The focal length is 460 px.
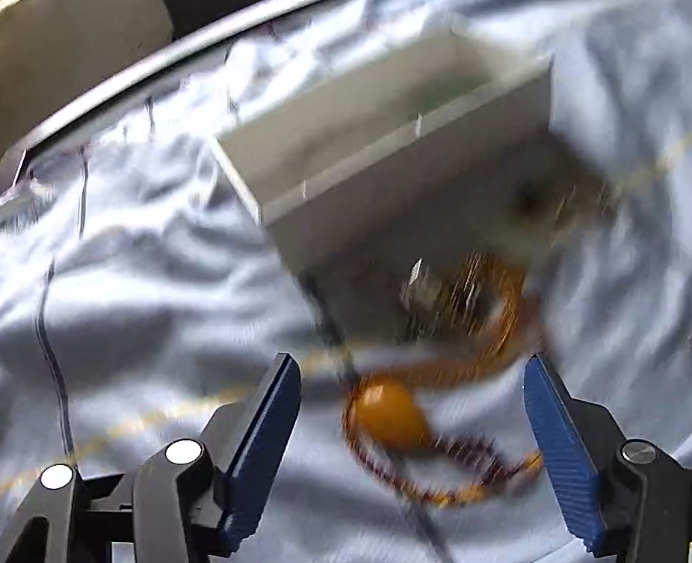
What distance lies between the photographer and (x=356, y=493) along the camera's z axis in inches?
6.39

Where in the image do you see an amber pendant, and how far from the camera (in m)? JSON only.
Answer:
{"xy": [390, 411], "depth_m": 0.170}

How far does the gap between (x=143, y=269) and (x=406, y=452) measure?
185 mm

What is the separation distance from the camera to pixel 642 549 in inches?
1.85

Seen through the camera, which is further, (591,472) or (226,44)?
(226,44)

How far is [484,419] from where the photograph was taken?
167 millimetres

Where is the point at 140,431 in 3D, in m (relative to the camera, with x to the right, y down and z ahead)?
(-0.100, 0.072, 0.197)

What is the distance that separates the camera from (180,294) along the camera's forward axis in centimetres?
23.6

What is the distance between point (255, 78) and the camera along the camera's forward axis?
1.283ft

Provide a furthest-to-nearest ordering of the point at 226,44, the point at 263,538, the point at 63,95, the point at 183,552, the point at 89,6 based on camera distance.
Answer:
the point at 63,95, the point at 89,6, the point at 226,44, the point at 263,538, the point at 183,552

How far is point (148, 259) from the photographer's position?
262 mm

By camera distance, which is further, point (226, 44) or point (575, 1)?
point (226, 44)

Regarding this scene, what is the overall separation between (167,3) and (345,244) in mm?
1129

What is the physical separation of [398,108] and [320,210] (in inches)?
5.01

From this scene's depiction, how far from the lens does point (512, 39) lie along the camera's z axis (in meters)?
0.319

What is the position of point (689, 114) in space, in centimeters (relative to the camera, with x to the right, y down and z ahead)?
(22.3, -10.8, 22.5)

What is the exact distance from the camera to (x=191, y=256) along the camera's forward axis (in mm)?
256

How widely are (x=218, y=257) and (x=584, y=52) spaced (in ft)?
0.946

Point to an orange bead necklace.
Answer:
(486,336)
